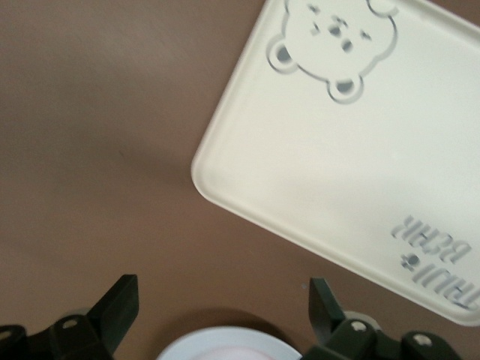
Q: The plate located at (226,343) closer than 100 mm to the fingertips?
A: No
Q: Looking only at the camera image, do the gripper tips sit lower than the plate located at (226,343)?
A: No
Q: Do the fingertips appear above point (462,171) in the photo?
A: No
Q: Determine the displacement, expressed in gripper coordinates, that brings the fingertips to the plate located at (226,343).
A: Left by 9 mm, then down by 145 mm, then forward by 169 mm
